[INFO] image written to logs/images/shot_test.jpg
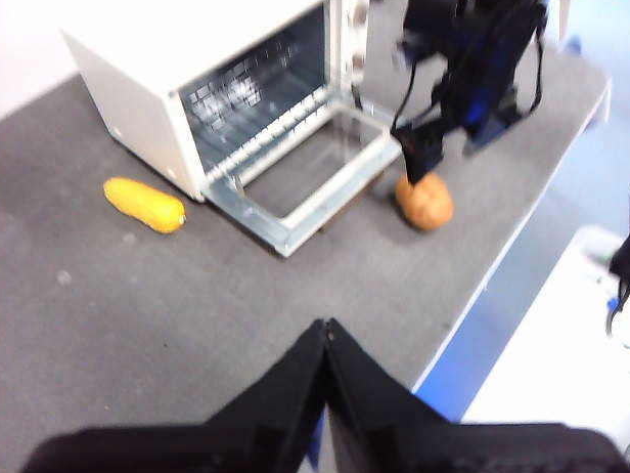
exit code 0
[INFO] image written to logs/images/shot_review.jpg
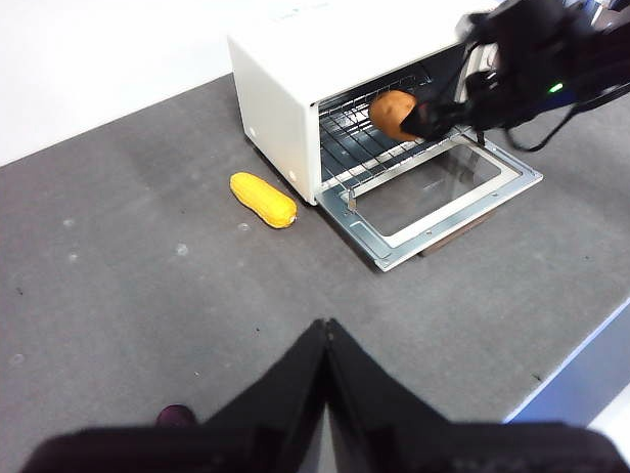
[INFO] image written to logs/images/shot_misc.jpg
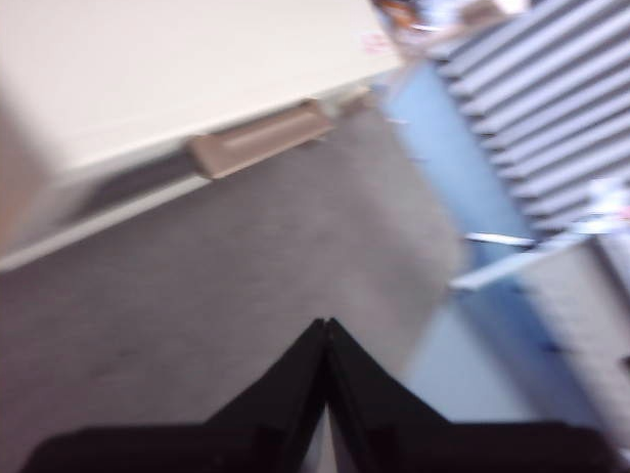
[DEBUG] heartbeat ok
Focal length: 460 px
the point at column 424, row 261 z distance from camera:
732 millimetres.
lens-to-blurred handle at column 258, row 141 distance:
299 millimetres.
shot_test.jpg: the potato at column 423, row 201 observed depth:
601 millimetres.
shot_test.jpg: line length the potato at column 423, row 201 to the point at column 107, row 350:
422 millimetres.
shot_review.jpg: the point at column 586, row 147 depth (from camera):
756 millimetres.
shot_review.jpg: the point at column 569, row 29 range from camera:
411 millimetres.
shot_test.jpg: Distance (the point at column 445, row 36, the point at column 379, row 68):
423 millimetres.
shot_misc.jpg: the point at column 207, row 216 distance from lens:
484 millimetres.
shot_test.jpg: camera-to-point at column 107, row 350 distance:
538 millimetres.
